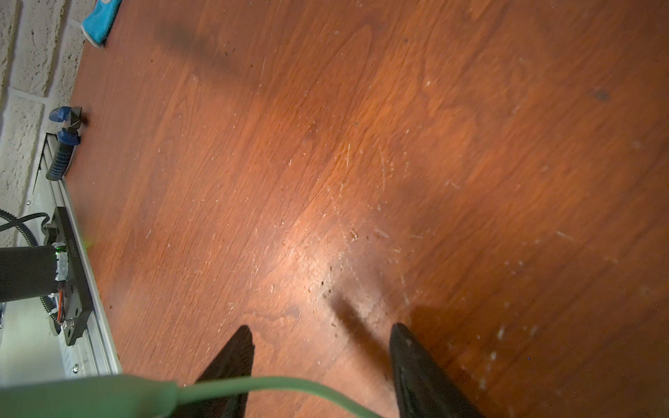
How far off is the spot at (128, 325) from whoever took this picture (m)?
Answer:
0.24 meters
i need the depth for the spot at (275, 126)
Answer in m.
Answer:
0.15 meters
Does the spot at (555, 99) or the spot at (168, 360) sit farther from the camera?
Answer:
the spot at (168, 360)
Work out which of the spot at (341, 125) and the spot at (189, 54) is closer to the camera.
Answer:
the spot at (341, 125)
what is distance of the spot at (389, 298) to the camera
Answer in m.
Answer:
0.10 meters
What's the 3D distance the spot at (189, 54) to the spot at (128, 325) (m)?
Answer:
0.26 meters
